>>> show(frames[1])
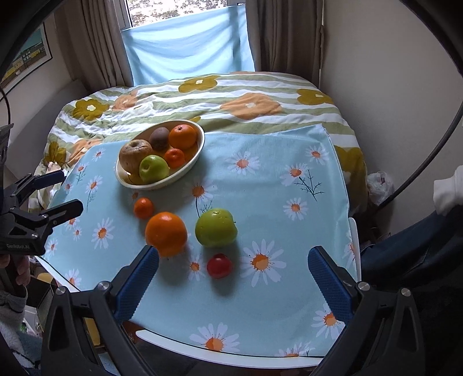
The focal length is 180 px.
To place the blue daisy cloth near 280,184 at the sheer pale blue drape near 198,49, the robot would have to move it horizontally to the left in the image.
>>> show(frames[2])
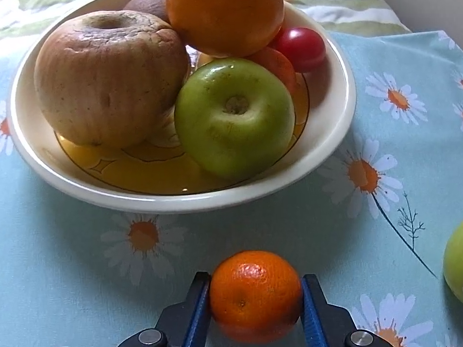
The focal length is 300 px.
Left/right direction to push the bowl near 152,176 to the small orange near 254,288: right.
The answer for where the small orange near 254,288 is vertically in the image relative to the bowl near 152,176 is down.
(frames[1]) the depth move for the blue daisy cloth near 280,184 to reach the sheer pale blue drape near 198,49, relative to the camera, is farther
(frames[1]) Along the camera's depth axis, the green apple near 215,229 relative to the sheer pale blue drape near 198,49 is closer.
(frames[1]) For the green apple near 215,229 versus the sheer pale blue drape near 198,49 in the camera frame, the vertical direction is down.
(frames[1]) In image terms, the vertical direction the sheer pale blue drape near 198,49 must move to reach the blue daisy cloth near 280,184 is down.
